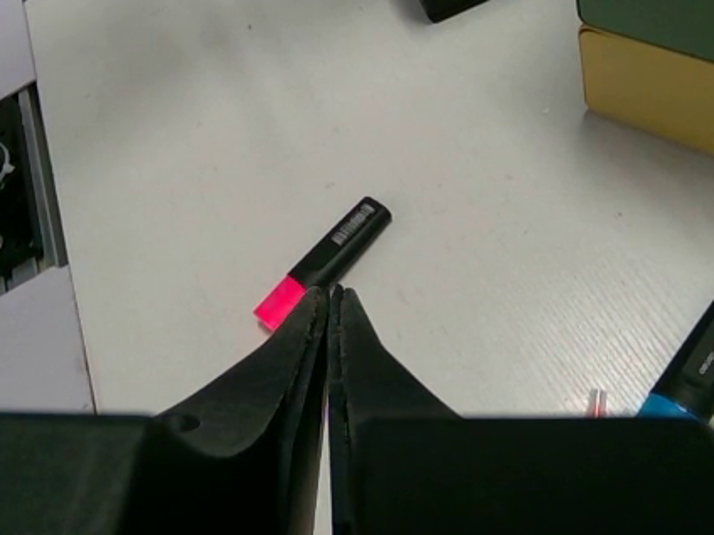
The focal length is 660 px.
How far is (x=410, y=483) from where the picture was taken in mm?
32

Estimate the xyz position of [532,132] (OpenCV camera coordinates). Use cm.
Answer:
(11.4, -8.8, 42.1)

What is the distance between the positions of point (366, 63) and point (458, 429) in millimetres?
492

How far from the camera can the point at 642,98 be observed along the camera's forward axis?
14.47 inches

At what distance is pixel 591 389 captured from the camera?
1.114 feet

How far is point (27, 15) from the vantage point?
0.697m

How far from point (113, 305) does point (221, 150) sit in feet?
0.459

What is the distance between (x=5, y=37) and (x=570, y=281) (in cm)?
63.5

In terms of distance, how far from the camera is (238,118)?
1.693ft

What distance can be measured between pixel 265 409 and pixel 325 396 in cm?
1.3

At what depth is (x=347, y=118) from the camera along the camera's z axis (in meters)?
0.478

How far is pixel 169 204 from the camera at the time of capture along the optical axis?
19.56 inches

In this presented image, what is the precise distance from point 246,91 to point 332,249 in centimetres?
18.9

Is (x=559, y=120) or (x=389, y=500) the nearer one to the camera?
(x=389, y=500)

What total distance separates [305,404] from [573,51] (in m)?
0.419

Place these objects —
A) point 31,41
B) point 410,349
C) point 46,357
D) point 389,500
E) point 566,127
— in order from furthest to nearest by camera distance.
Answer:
point 31,41, point 46,357, point 566,127, point 410,349, point 389,500

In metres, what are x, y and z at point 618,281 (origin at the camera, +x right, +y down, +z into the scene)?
(0.143, 0.008, 0.360)

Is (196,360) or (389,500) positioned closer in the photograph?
(389,500)

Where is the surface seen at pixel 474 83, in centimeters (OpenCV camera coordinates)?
(8.2, -12.9, 45.5)

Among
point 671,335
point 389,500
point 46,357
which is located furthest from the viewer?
point 46,357

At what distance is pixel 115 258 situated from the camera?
489 mm

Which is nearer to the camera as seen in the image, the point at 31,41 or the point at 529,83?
the point at 529,83

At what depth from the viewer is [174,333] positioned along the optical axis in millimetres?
441
